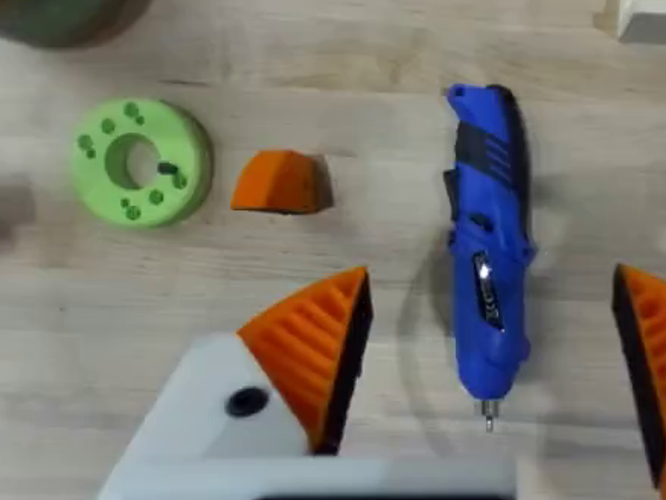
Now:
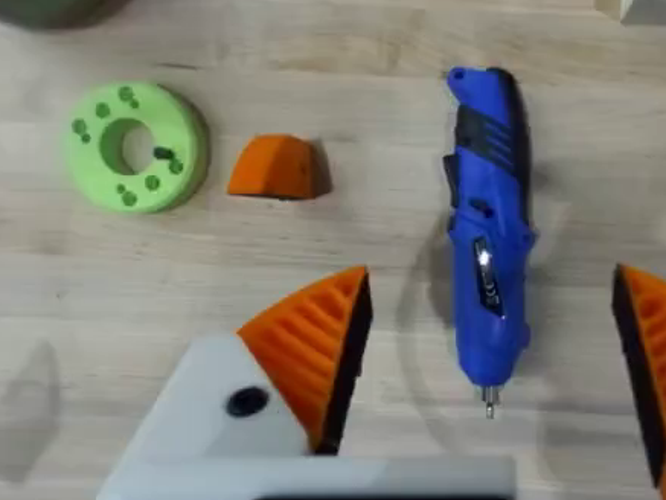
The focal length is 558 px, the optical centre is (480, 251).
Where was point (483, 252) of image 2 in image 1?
[483, 265]
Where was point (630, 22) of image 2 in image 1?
[627, 40]
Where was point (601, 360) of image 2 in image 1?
[600, 374]
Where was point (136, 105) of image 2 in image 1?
[141, 122]
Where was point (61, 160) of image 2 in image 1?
[66, 175]
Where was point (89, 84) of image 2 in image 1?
[93, 101]
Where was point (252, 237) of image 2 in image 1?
[253, 250]
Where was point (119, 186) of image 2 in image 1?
[123, 201]
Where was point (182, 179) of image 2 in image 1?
[185, 193]
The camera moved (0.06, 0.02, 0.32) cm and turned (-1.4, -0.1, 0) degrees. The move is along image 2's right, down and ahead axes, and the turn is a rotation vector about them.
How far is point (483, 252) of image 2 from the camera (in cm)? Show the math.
In image 1: (483, 265)
Lens distortion: small
Without the rotation = (483, 265) rotated by (1.4, 0.1, 0) degrees = (484, 251)
Shift in x = 484 - 483 = 1 px, too small to triangulate
Depth by eye ≈ 34.4 cm
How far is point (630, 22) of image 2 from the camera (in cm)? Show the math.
In image 1: (627, 40)
Lens distortion: small
Without the rotation = (627, 40) rotated by (1.4, 0.1, 0) degrees = (629, 24)
Shift in y = 24 - 22 = 2 px, too small to triangulate
Depth by eye ≈ 37.3 cm
